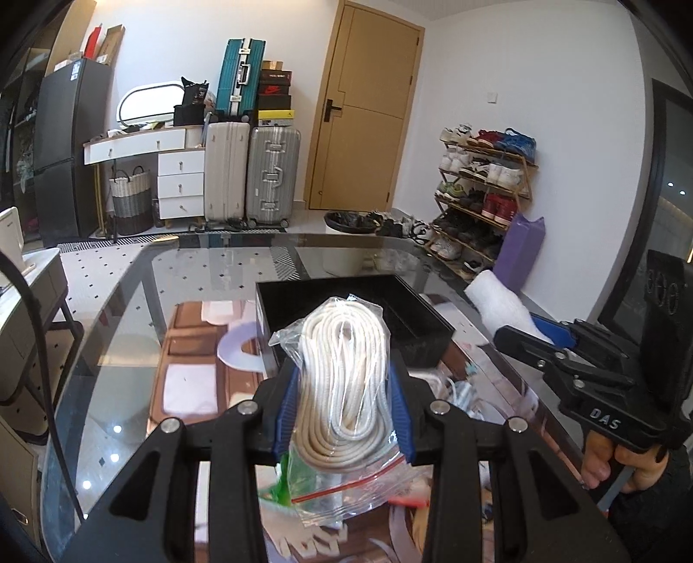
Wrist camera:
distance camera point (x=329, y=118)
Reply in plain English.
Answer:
The z-distance from the camera to point (x=329, y=118) is 1.99 m.
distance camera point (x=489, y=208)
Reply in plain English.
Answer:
The z-distance from the camera to point (x=489, y=208) is 1.38 m.
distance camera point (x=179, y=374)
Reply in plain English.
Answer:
The z-distance from the camera to point (x=179, y=374) is 0.22 m.
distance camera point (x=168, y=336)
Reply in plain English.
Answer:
The z-distance from the camera to point (x=168, y=336) is 0.26 m.
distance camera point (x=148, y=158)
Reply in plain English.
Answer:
The z-distance from the camera to point (x=148, y=158) is 1.51 m.
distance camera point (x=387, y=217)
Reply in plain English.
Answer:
The z-distance from the camera to point (x=387, y=217) is 2.34 m.
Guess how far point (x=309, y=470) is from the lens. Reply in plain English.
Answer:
Point (x=309, y=470) lies at roughly 0.10 m from the camera.
